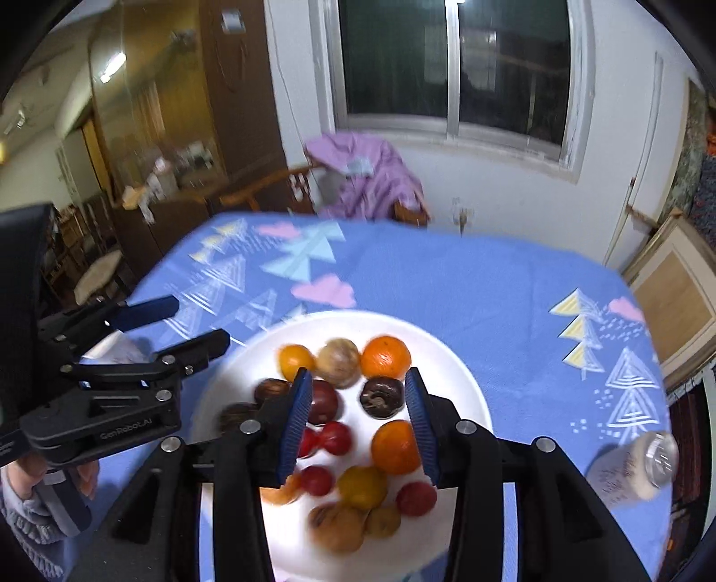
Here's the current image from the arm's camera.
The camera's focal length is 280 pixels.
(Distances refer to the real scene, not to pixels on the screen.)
dist the spot at 571,427 to the spot at 138,230: 1.77m
nearer of the spot at 499,148 and the spot at 371,124: the spot at 499,148
the spot at 138,230 depth: 1.11m
